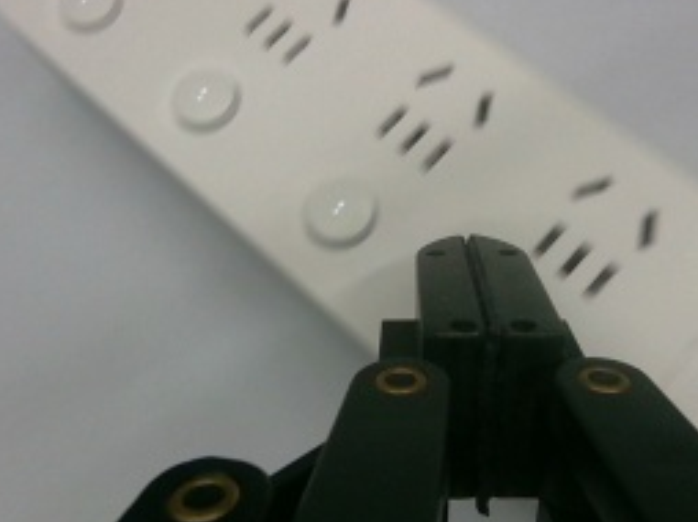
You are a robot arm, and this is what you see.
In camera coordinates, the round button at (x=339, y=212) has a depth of 4.9 in.
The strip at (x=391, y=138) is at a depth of 5.1 in.
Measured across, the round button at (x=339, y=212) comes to 0.6 in.
